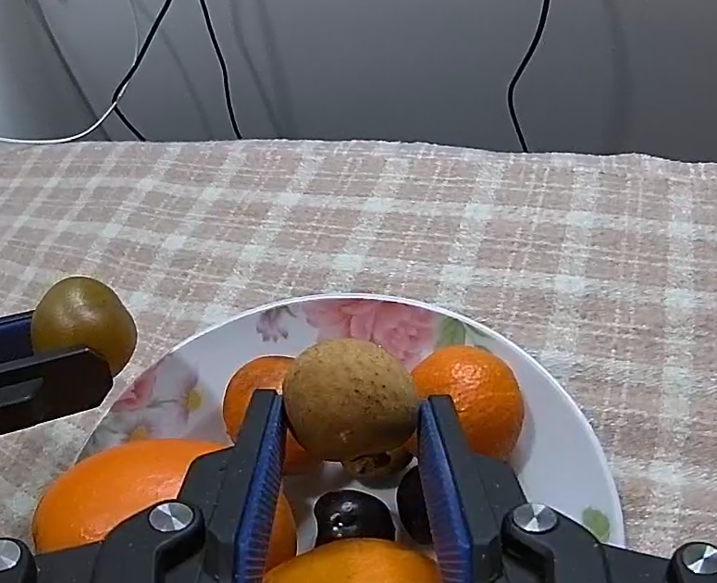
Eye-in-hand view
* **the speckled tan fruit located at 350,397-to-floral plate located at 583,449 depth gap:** 3.6 cm
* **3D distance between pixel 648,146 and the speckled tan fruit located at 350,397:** 39.3 cm
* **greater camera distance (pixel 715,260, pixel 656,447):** pixel 715,260
